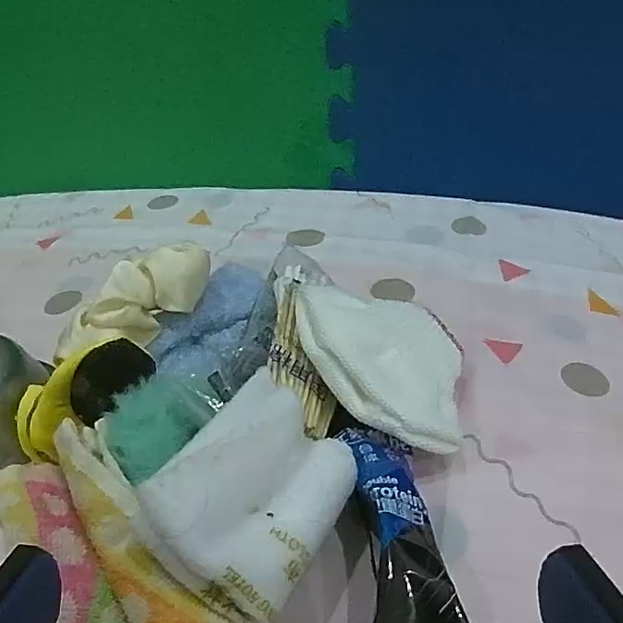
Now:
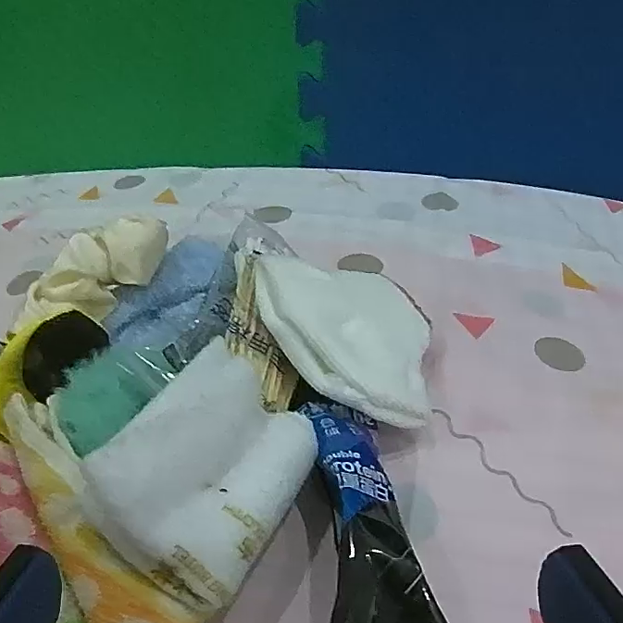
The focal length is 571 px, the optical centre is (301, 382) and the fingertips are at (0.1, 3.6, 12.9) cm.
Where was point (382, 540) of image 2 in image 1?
[418, 562]
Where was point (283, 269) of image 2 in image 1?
[322, 298]
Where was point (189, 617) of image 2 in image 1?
out of view
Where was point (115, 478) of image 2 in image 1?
[169, 504]
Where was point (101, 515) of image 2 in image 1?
[154, 537]
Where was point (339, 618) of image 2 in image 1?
out of view
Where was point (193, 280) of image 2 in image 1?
[234, 308]
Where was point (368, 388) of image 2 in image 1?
[404, 415]
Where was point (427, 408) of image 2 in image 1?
[459, 434]
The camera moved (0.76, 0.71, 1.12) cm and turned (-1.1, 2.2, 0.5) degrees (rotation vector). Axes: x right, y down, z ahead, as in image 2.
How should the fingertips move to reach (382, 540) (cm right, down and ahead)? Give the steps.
Same point in image 1: (418, 562)
Lens distortion: too large to triangulate
Depth by eye ≈ 18.5 cm
Right of the camera ≈ 2.7 cm
Down from the camera ≈ 5.3 cm
Offset = (right, down, depth) - fingertips = (2.7, 5.3, 18.5) - (0.1, 3.6, 12.9) = (2.6, 1.7, 5.6) cm
Is that point where the fingertips would close? no
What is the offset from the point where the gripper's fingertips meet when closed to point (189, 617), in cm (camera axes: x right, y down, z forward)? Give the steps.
Same point in image 1: out of view, so can't triangulate
Depth by eye ≈ 17.7 cm
Right of the camera ≈ -3.8 cm
Down from the camera ≈ 7.9 cm
Offset = (right, down, depth) - fingertips = (-3.8, 7.9, 17.7) - (0.1, 3.6, 12.9) = (-3.9, 4.3, 4.8) cm
Is that point where the fingertips would close? no
